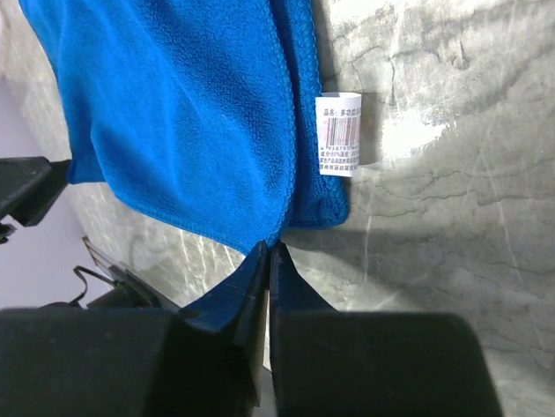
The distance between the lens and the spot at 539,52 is 3 inches.
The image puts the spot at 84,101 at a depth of 10 inches.
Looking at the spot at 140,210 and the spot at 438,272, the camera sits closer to the spot at 438,272.
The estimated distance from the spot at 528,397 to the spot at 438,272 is 2 inches.
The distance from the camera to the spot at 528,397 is 4 inches.
